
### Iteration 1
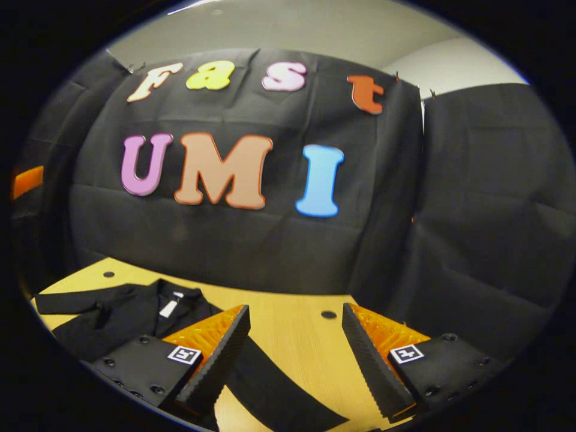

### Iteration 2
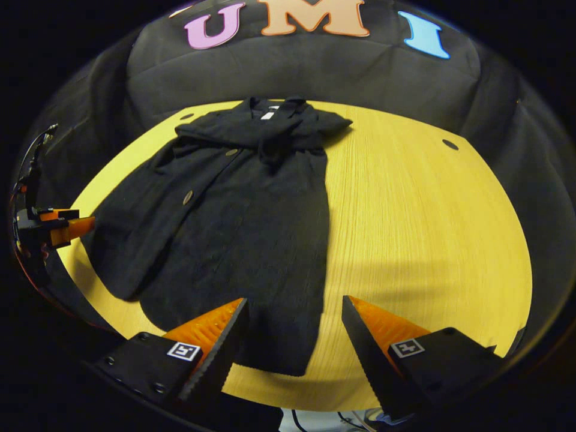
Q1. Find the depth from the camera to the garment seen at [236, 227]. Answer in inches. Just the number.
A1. 8.5

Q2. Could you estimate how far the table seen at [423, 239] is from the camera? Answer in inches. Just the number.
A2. 7.9

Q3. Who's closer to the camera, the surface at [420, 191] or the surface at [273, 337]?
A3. surface at [273, 337]

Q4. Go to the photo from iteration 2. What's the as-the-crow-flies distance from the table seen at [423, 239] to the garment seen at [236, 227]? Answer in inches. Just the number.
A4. 8.8

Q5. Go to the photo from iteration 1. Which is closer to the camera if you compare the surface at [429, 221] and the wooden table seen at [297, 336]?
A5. wooden table seen at [297, 336]

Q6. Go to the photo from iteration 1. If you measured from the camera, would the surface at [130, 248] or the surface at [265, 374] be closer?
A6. surface at [265, 374]

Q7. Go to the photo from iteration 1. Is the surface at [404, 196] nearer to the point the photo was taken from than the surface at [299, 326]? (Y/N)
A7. N

